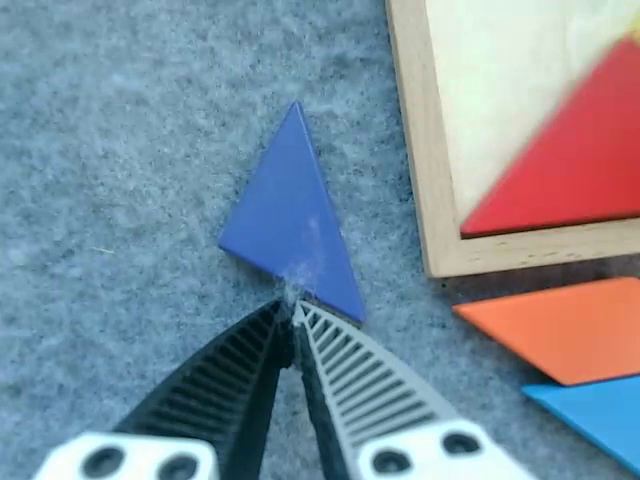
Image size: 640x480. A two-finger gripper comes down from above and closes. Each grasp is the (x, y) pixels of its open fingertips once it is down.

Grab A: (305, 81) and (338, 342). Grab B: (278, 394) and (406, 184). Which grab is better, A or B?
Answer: A

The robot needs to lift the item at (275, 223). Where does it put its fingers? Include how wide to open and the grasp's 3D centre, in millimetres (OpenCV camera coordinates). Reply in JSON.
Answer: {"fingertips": [[184, 252], [371, 196]], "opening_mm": 56, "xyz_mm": [-12, -5, 128]}

